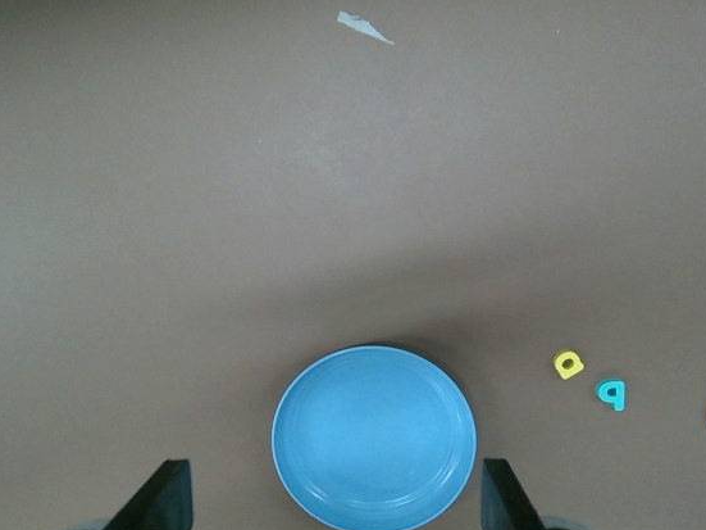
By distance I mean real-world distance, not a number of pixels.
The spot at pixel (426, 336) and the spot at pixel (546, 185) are 18 centimeters apart.
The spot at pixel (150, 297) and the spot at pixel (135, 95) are 19 centimeters apart.
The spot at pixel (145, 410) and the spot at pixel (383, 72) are 40 centimeters apart.
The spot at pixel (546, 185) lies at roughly 45 centimeters from the camera.
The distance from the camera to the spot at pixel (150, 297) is 49 centimeters.
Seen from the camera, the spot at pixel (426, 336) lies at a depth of 48 centimeters.
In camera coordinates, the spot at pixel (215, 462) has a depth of 51 centimeters.
